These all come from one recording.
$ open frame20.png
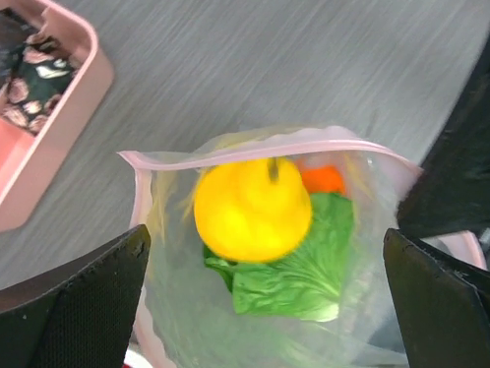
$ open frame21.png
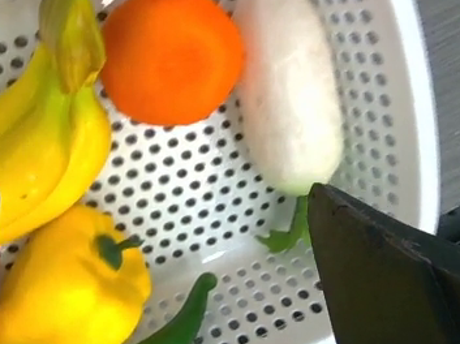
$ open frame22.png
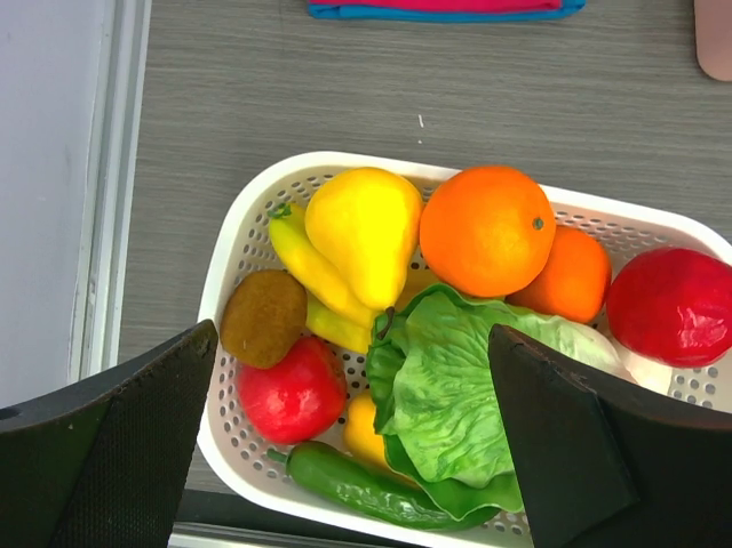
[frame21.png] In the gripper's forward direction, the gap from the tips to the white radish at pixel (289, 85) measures 11 cm.
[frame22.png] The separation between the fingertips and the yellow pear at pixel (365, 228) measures 11 cm.
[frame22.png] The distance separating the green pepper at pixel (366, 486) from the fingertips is 18 cm.
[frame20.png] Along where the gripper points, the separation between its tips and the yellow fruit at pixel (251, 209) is 5 cm.
